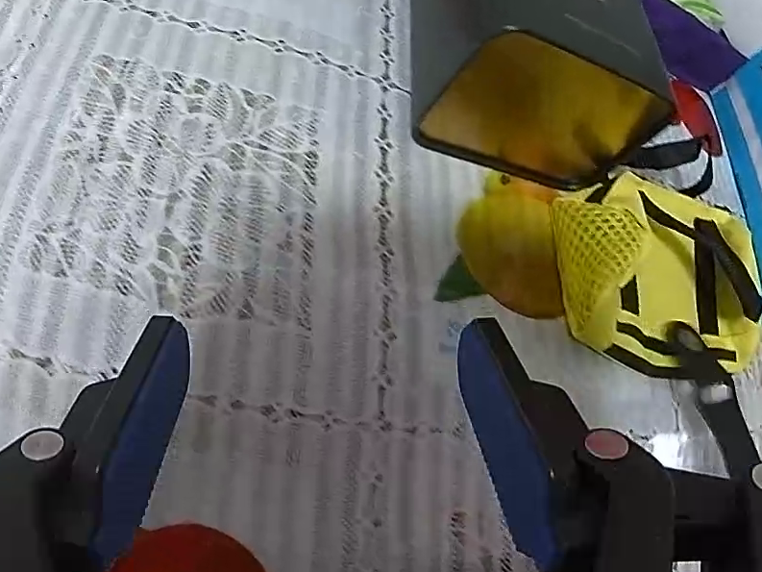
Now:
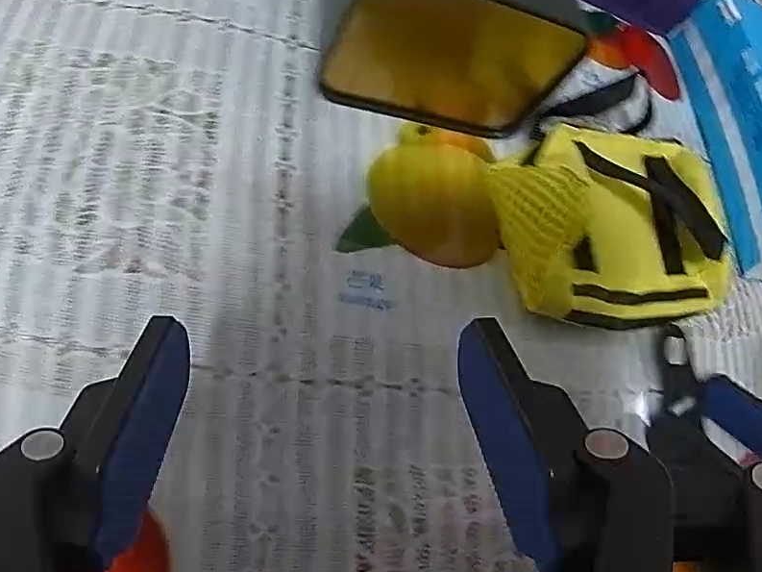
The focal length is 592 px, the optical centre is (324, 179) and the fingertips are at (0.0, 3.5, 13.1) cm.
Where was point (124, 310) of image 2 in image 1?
[234, 359]
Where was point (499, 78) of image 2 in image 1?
[570, 128]
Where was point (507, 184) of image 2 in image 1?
[568, 216]
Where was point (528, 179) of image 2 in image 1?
[587, 213]
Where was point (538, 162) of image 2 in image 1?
[598, 201]
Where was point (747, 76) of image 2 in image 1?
out of view
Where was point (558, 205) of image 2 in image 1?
[610, 241]
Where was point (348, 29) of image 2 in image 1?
[457, 80]
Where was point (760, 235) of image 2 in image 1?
out of view
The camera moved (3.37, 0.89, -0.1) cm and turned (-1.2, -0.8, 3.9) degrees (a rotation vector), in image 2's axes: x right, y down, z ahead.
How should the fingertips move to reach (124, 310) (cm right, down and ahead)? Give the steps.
In image 1: (234, 359)
Lens distortion: small
With the camera's turn undone = (234, 359) rotated by (1.2, 0.8, -3.9) degrees = (255, 351)
Disparity in x = 255 - 124 = 131 px
Pixels from centre = 255 - 324 = -69 px
Depth = (focal length * move right - pixels from centre * move ahead) / disparity = (592 * 3.37 - (-69) * (-0.1)) / 131 = (1995.04 - 6.9) / 131 = 1988.14 / 131 = 15.2 cm
Right of the camera ~ -5.4 cm
Down from the camera ~ 3.6 cm
Offset = (right, down, depth) - fingertips = (-5.4, 3.6, 15.2) - (0.0, 3.5, 13.1) = (-5.4, 0.1, 2.1) cm
Is that point where the fingertips would close? no
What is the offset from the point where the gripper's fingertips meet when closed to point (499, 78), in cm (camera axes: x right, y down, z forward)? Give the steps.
In image 1: (570, 128)
Lens distortion: too large to triangulate
Estimated depth ~ 19.0 cm
Right of the camera ~ 5.9 cm
Down from the camera ~ -3.4 cm
Offset = (right, down, depth) - fingertips = (5.9, -3.4, 19.0) - (0.0, 3.5, 13.1) = (5.9, -6.9, 5.9) cm
Is that point where the fingertips would close? no
